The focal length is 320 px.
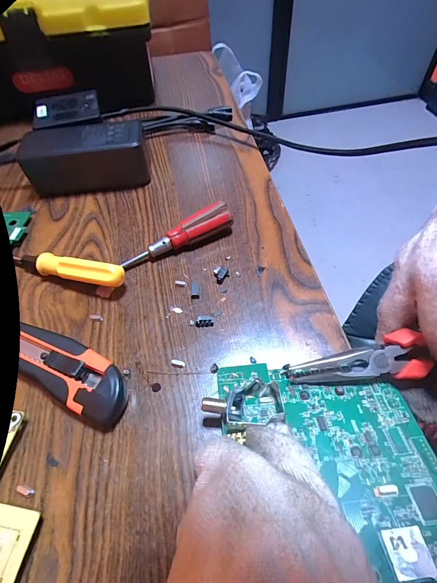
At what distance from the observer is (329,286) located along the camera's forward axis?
1.142 m

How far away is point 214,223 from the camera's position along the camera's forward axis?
0.301m

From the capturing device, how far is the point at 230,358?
24.2cm

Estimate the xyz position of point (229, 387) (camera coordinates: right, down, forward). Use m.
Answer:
(0.008, 0.066, 0.224)

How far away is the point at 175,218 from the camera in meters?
0.333

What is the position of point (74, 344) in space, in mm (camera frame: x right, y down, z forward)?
(-106, 39, 238)

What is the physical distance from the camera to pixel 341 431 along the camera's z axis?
197 mm

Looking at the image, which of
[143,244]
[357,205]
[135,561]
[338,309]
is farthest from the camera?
[357,205]

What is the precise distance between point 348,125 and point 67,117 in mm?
1798

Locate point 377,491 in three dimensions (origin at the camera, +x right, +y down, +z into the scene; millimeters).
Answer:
(85, 107, 173)

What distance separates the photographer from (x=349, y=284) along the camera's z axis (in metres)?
1.133

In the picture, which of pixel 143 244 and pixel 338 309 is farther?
pixel 338 309

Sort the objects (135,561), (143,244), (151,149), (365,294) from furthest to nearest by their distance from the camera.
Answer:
(365,294) > (151,149) > (143,244) > (135,561)

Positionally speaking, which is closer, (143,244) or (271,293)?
(271,293)

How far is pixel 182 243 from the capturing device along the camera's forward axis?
298 millimetres

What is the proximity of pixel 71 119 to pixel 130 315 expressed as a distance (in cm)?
24.7

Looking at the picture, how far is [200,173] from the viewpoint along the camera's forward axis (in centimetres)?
37.4

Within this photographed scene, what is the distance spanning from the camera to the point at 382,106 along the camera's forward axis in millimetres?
1659

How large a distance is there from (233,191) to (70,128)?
186 mm

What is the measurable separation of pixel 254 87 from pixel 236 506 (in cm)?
148.9

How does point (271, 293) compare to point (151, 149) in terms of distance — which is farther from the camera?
point (151, 149)

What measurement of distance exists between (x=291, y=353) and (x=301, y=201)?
1.261 metres

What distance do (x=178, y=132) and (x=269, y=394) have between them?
0.356m
